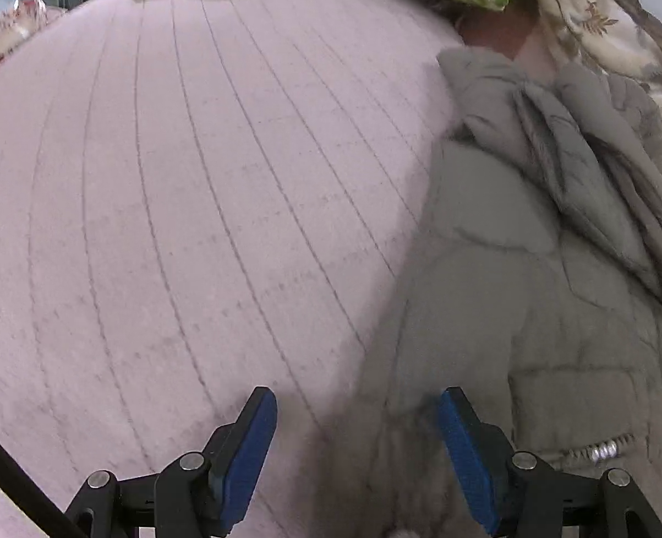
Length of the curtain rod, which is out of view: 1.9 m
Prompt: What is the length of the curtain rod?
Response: 1.9 m

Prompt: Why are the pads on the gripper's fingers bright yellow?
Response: The pads on the gripper's fingers aren't yellow; they are blue.

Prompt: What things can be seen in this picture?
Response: Pale pink quilted cover, grey garment, floral fabric, gripper fingers

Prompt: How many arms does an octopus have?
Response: An octopus has eight arms.

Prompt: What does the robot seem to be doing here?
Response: It seems to be reaching toward a grey garment, perhaps to pick it up or fold it.

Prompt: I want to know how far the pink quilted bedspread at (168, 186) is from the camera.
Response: Around 15.7 centimetres.

